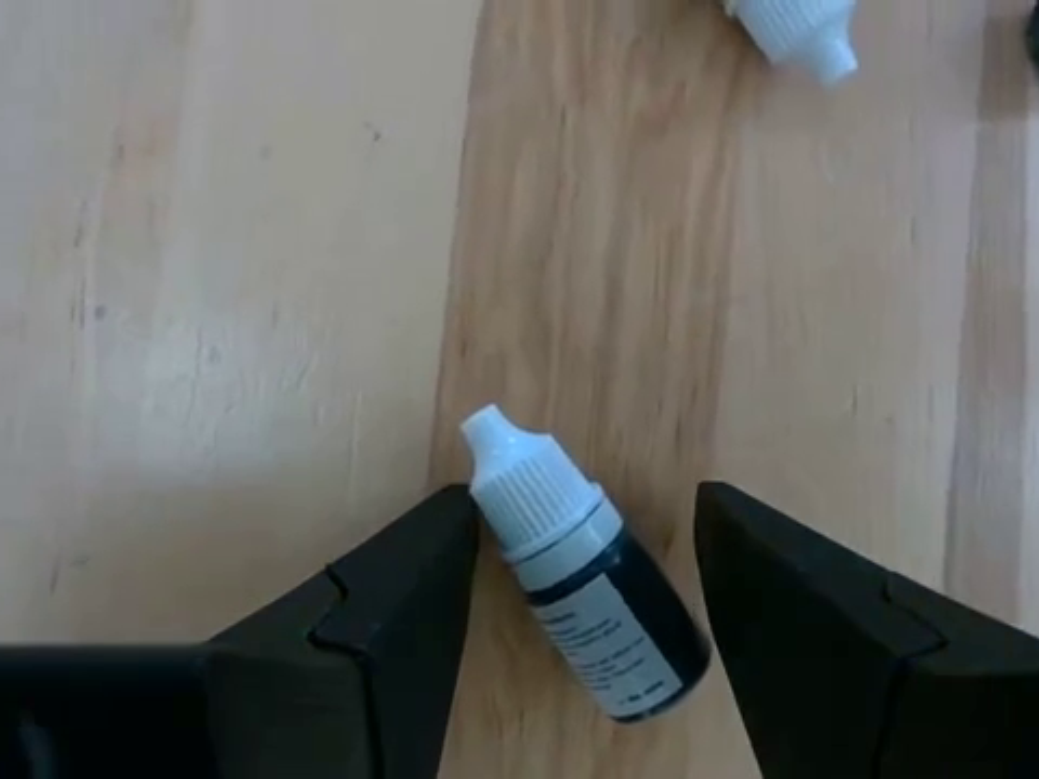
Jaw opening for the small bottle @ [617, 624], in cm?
Approximately 1.6 centimetres
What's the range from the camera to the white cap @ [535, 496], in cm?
Approximately 9.1 centimetres
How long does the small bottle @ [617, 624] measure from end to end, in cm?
Approximately 4.6 centimetres
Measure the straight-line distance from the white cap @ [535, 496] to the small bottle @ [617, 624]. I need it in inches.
Approximately 0.8 inches
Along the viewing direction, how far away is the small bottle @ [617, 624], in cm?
Approximately 9.0 centimetres
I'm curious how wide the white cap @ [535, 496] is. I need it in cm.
Approximately 1.3 centimetres
